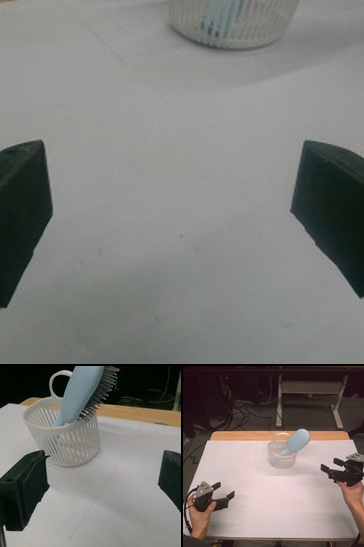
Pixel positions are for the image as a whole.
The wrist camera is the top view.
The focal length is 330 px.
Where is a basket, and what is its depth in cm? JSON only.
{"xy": [232, 19], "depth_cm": 29.0}
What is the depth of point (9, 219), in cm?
8.1
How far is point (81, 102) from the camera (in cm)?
23.9
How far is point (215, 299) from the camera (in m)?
0.149
